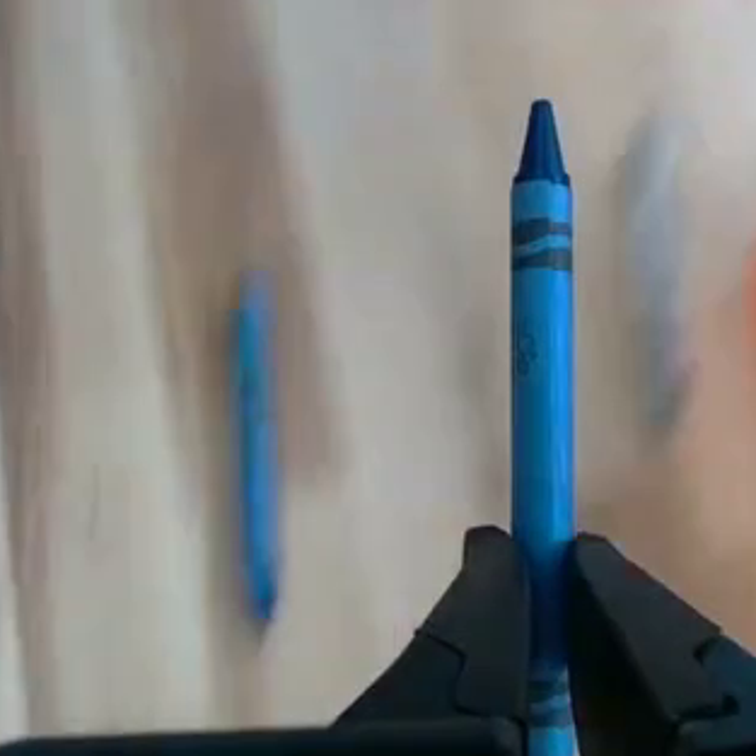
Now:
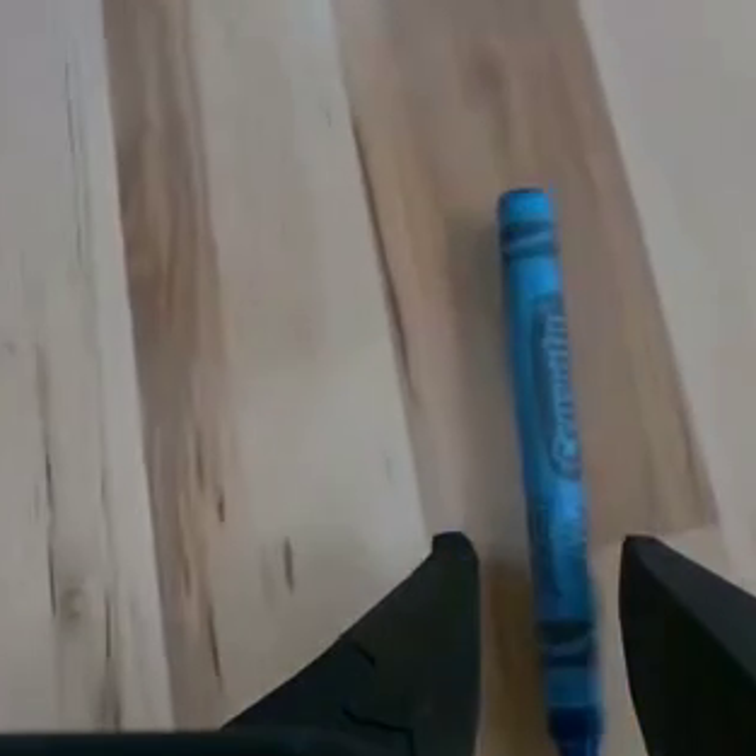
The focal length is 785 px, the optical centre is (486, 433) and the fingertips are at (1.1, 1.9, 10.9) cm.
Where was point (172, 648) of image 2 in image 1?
[17, 585]
